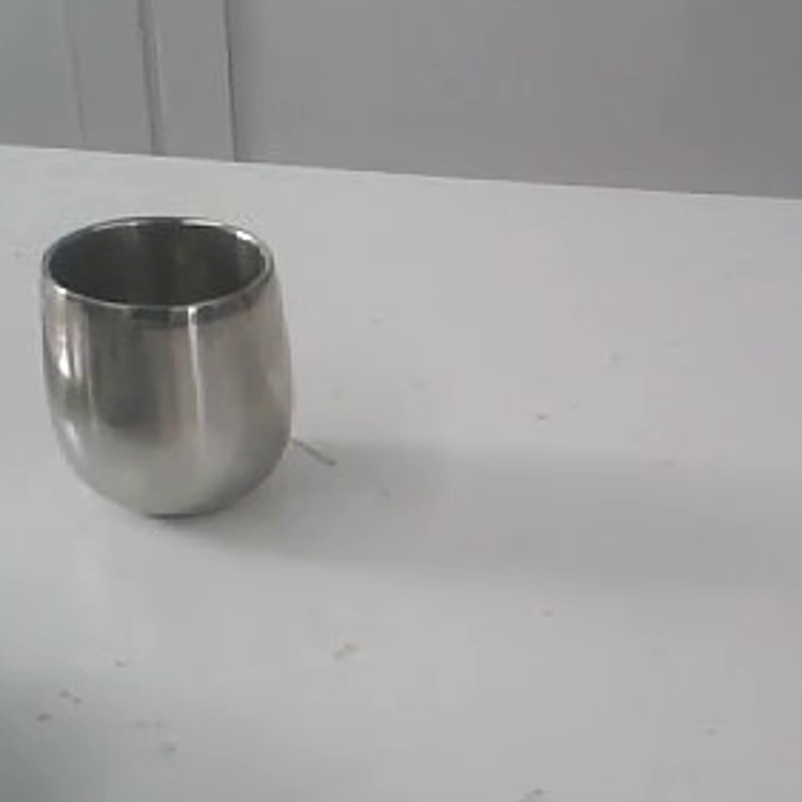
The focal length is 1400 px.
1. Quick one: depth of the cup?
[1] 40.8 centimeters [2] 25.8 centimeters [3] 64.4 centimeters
1
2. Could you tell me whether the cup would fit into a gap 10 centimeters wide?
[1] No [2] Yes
2
